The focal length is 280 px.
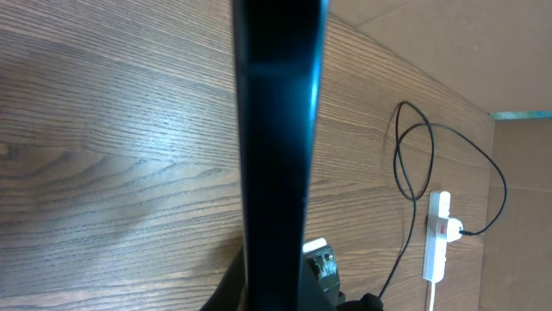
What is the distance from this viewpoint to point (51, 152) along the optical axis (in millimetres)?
236

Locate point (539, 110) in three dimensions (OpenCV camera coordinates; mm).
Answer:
(728, -126, 770)

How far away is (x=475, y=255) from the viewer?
0.840 meters

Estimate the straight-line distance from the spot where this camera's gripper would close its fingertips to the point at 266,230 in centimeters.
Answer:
4.6

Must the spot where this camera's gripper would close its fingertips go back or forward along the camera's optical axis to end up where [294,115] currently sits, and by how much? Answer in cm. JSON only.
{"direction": "back", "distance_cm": 5.1}

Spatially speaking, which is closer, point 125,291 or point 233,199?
point 125,291

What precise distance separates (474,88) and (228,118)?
2.129ft

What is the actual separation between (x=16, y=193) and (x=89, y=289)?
10.5 cm

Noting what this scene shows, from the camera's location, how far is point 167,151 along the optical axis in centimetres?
29.4

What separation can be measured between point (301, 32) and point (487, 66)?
0.677 metres

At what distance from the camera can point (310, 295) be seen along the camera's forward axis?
0.061m

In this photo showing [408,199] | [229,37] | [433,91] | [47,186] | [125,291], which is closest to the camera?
[47,186]

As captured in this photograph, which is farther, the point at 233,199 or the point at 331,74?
the point at 331,74

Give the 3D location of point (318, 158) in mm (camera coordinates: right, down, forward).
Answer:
(63, 4, 427)

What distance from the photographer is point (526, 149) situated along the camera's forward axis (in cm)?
83.7

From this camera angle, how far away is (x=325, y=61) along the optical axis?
0.428 meters

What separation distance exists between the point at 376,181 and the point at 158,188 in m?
0.384

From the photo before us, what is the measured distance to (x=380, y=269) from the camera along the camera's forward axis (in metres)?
0.540

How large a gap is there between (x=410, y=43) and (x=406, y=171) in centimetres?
24.9

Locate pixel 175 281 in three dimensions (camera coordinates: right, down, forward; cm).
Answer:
(-11.0, 13.6, 30.3)

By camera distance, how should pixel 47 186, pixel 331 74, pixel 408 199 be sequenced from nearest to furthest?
1. pixel 47 186
2. pixel 331 74
3. pixel 408 199

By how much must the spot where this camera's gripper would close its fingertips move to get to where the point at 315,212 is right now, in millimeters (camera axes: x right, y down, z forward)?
(59, 52, 332)

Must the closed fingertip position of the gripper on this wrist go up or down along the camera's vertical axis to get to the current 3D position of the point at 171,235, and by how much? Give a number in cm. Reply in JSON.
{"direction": "down", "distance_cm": 5.1}

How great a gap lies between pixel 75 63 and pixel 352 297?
1.688 feet

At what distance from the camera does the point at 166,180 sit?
0.964ft

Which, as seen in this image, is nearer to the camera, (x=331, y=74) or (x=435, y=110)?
(x=331, y=74)

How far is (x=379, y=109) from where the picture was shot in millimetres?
517
